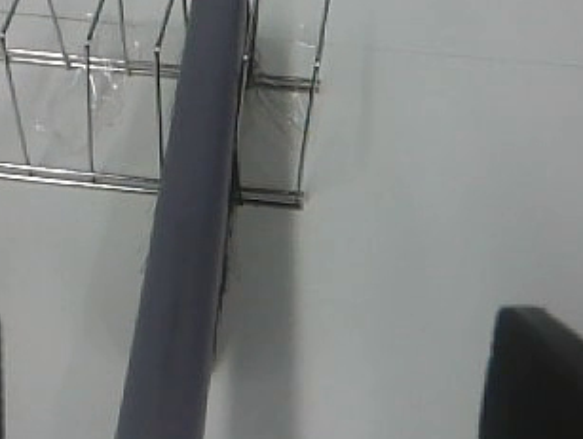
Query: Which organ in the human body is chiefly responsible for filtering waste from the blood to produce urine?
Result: The kidney
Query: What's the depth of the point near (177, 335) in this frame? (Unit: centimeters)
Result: about 34.4 cm
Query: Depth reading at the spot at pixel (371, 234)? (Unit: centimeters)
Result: about 51.1 cm
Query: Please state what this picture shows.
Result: The picture shows a long, dark bar-like object and a shiny metal wire rack against a pale surface.
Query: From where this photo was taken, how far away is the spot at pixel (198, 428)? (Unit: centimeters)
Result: about 32.9 cm
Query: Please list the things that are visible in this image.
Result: A long dark bar, a metal wire rack, a pale surface and a black shape at the edge.
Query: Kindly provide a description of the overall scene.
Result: A long, dark grey bar runs from the top of the view down to the bottom edge, overlapping a shiny wire rack in the upper left. The background is a plain, pale grey surface with soft shadows. A blurry black shape, possibly part of the gripper, appears in the lower right corner.
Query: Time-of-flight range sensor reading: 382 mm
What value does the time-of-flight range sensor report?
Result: 382 mm
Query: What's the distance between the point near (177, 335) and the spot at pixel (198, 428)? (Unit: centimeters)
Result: about 3.4 cm
